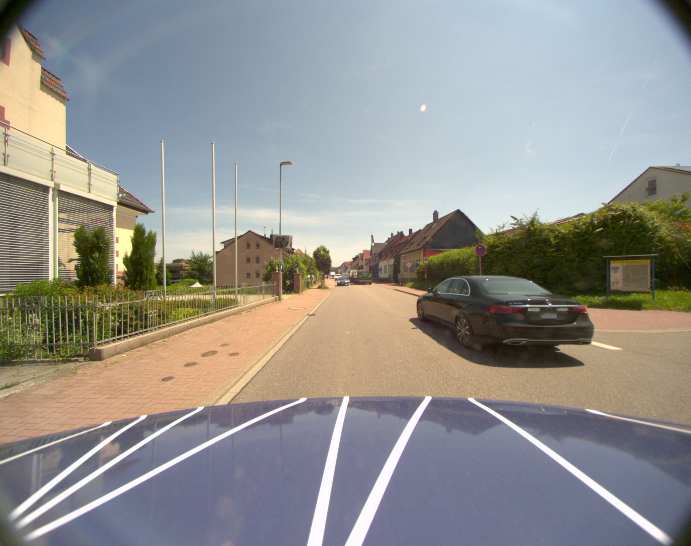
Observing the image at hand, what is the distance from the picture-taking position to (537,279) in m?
11.2

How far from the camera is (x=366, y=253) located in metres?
74.2

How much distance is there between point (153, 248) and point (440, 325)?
8.77 metres

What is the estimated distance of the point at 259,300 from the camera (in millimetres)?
11913

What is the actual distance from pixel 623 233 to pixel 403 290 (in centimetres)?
1584

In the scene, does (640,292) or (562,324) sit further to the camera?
(640,292)

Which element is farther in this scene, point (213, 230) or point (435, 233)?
point (435, 233)

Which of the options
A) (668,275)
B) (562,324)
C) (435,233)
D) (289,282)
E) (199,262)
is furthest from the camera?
(199,262)

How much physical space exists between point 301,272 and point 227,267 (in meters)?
30.5

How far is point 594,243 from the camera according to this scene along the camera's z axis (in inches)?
406

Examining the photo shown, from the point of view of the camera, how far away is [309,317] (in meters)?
10.1

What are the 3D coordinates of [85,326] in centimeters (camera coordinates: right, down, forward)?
(-575, 113, 534)

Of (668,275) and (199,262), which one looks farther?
(199,262)

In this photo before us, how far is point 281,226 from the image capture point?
1435cm

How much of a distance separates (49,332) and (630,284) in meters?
16.6

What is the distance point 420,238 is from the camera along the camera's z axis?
1401 inches

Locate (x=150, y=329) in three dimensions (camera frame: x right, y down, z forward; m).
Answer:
(-4.64, 1.27, 5.74)

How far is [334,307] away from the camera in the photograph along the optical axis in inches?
500

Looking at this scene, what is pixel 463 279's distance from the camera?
52.6ft

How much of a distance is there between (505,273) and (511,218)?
8.81 ft

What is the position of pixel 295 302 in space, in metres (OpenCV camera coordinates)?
(-3.14, 1.64, 14.92)

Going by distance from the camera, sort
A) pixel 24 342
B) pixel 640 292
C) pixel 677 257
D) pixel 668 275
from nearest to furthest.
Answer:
pixel 24 342 < pixel 640 292 < pixel 677 257 < pixel 668 275

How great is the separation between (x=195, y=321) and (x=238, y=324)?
4.56 feet
